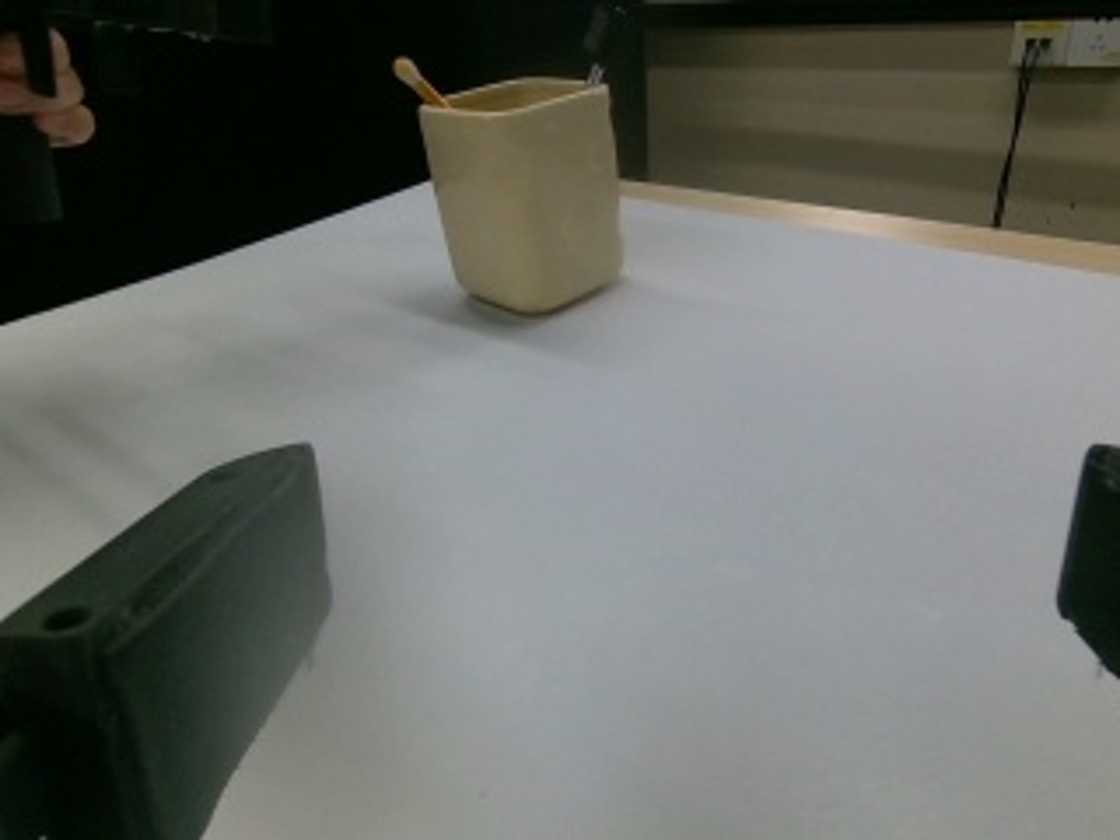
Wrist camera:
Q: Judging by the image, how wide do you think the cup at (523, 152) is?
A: Roughly 0.098 m.
